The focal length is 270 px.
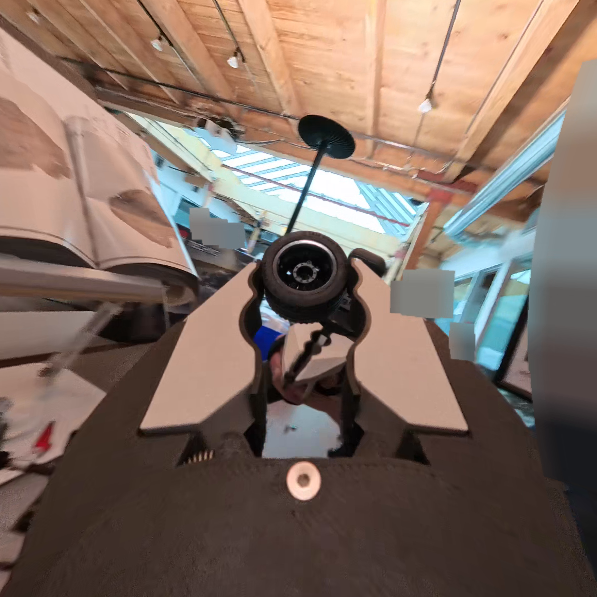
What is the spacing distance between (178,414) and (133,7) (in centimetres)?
551.4

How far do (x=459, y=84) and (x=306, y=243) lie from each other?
377.3 cm

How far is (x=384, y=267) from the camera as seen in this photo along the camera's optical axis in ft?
0.986

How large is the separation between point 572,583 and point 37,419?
0.410 meters

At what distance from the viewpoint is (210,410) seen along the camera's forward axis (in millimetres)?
66

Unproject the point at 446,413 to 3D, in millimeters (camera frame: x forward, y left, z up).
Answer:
(64, -35, -27)

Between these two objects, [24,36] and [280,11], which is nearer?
[24,36]

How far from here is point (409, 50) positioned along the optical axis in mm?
2573

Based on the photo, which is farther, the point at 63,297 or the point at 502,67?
the point at 502,67

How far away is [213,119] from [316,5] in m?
2.473

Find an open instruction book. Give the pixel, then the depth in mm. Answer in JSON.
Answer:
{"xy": [67, 190], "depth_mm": 258}

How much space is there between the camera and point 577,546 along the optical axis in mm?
45

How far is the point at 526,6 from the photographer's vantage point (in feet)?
6.254

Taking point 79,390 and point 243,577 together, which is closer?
point 243,577

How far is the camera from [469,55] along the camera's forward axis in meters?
2.398

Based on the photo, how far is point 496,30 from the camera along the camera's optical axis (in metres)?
2.128

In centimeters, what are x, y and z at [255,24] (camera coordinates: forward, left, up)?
(269.8, 42.3, 276.4)

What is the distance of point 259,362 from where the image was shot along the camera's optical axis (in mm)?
80

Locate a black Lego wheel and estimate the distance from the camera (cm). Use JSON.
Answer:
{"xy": [302, 273], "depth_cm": 13.9}
